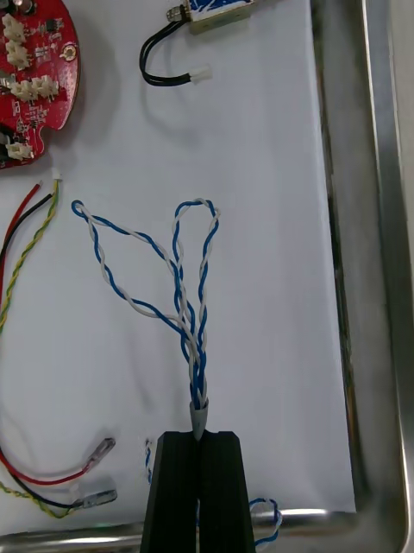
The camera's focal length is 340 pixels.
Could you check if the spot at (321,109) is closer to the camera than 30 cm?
yep
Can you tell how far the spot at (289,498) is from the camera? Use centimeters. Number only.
18.2
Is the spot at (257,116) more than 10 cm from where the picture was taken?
yep
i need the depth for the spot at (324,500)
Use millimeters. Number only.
181
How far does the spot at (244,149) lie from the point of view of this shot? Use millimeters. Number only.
167
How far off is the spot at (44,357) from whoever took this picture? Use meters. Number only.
0.180
